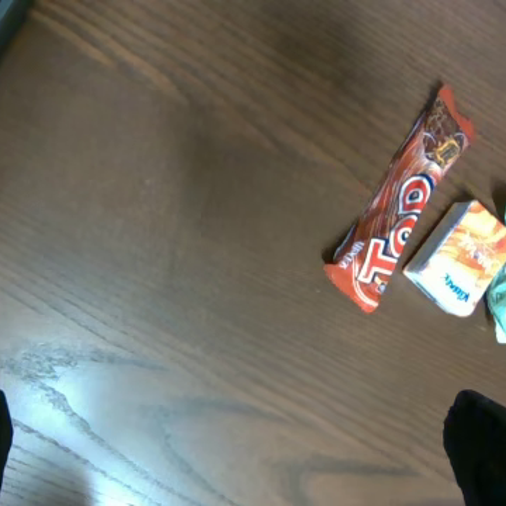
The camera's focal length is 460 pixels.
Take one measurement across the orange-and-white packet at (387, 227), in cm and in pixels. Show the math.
Real size ~ 17.2 cm
Edges: (346, 294), (459, 114)
Apparent size = sqrt((459 - 346)**2 + (294 - 114)**2) = 213 px
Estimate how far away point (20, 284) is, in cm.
31.8
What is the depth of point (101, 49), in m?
0.327
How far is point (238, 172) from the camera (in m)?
0.341
